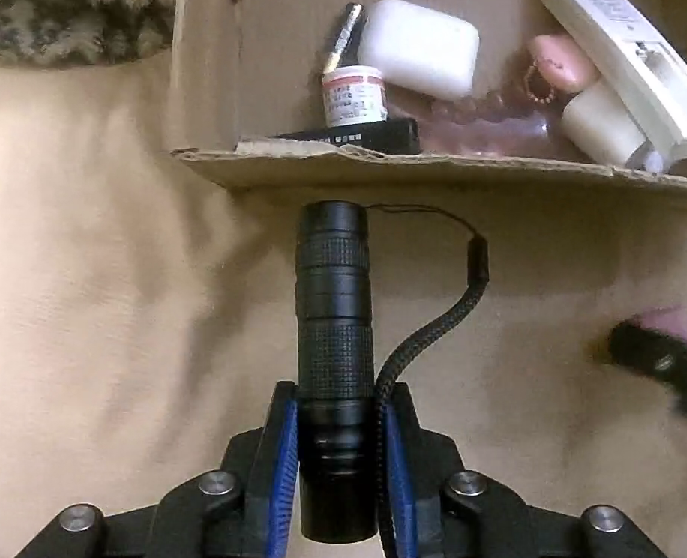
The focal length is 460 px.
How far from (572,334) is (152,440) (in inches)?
8.09

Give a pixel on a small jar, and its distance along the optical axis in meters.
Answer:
[352,94], 0.171 meters

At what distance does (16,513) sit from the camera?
0.170 m

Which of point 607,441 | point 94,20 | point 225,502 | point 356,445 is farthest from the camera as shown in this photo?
point 607,441

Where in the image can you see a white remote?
(631, 63)

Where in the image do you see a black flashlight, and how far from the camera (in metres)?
[333,319], 0.111 metres

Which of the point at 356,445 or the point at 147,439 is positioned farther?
the point at 147,439

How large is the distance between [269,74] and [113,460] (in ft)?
0.626

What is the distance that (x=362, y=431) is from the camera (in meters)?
0.105

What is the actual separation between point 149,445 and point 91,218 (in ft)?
0.380

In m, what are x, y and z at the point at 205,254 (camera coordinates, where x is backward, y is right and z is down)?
(-0.207, -0.064, -0.011)

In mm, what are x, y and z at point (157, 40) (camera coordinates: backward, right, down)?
(-183, -87, -111)

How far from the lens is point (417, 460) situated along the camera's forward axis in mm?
84

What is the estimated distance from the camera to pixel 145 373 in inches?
7.61

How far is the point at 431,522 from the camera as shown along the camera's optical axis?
6.9 centimetres

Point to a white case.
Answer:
(421,45)

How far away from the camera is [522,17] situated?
19.8cm

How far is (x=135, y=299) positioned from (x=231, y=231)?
56 millimetres

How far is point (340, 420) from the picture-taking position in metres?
0.104

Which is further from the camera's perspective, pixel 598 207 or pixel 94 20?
pixel 598 207

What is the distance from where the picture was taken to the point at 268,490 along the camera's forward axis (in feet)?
0.249
